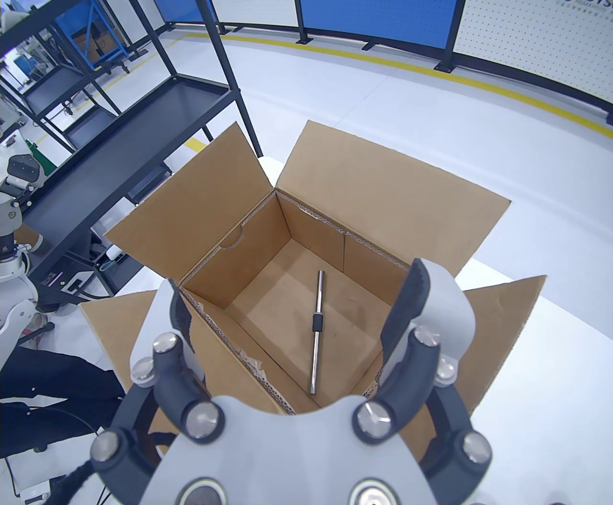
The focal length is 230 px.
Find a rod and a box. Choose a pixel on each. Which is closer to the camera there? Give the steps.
Rod: at (318, 318), depth ≈ 42.3 cm
Box: at (352, 207), depth ≈ 32.0 cm
Depths: 32.0 < 42.3
Closer to the camera: box
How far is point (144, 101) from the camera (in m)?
0.785
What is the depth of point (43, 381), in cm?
65.8
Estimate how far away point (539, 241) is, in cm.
103.0
